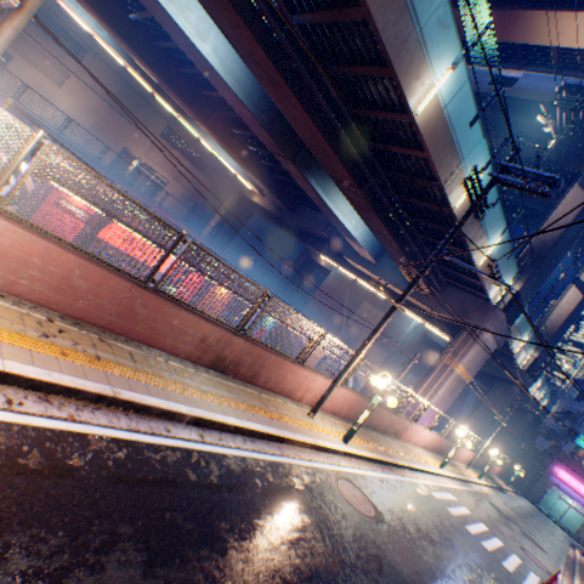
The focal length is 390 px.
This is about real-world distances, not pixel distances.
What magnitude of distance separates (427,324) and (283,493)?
22.4 meters

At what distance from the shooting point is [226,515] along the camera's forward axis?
5.20 meters

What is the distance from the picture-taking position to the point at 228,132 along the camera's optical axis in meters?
30.1

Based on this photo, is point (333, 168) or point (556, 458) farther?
point (556, 458)

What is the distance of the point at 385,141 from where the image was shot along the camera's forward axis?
1521cm

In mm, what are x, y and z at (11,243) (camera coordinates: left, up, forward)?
(3924, 673, 5905)

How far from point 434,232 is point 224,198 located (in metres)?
41.1

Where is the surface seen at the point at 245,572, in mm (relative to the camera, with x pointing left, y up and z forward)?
(516, -3271, 4489)

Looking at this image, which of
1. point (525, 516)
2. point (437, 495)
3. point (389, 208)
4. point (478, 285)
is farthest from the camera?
point (525, 516)

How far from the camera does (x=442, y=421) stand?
2403 inches

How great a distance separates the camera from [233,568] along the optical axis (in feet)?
14.5

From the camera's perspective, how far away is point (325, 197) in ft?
76.8

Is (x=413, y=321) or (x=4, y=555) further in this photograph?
(x=413, y=321)

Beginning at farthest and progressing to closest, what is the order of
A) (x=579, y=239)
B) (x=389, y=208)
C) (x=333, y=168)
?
1. (x=579, y=239)
2. (x=389, y=208)
3. (x=333, y=168)

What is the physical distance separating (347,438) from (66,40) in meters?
47.3

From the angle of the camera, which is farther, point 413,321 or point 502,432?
point 502,432

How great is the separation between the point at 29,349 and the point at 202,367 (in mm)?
3926

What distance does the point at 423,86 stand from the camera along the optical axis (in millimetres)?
11901

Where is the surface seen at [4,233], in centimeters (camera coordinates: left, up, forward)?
(395, 80, 580)

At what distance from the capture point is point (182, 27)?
15.7 meters

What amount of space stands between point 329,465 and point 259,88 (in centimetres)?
1642

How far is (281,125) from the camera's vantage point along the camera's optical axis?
777 inches

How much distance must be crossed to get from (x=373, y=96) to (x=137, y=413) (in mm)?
12490
